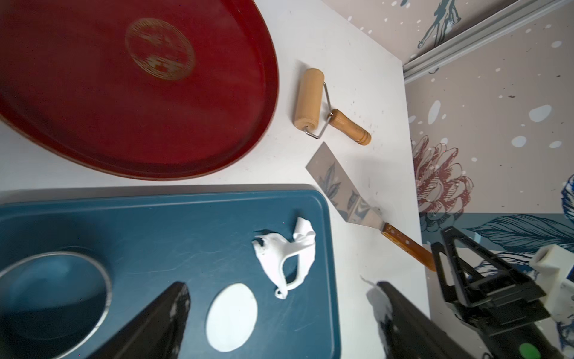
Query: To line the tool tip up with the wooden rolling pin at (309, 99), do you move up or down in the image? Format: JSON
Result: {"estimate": "up"}
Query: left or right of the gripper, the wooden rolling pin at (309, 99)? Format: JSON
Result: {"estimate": "right"}
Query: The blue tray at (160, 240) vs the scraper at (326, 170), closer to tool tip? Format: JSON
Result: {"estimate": "blue tray"}
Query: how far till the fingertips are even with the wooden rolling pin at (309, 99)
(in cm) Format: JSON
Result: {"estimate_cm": 28.1}
